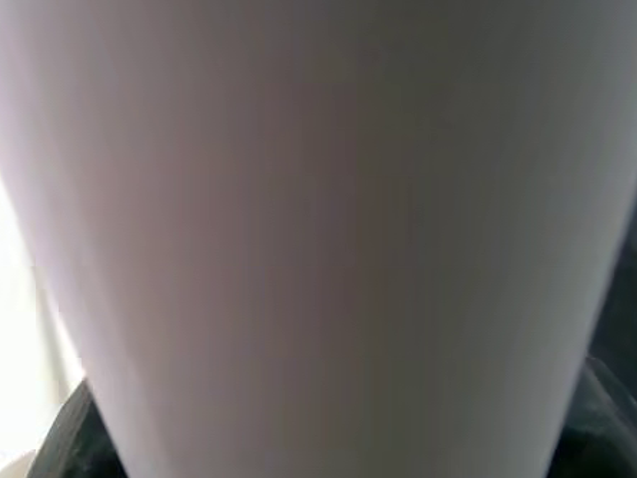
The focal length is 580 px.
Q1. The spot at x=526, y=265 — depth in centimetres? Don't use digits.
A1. Five centimetres.

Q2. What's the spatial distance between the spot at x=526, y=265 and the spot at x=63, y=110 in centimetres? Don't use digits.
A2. Four centimetres.

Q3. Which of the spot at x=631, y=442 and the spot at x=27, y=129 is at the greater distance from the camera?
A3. The spot at x=631, y=442.

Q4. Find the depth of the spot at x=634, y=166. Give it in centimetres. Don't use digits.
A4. Five centimetres.

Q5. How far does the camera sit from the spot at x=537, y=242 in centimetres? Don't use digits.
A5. Five centimetres.

